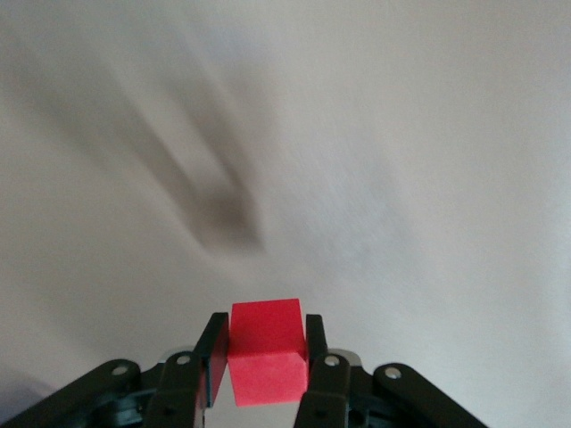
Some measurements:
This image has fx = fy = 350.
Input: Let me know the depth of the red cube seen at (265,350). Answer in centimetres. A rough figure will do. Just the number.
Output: 15
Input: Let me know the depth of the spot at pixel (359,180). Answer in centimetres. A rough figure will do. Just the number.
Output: 22
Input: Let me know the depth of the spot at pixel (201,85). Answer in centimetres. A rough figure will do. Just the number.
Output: 18
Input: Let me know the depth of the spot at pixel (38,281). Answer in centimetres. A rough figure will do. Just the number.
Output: 23
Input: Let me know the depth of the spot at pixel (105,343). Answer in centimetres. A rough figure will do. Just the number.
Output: 26
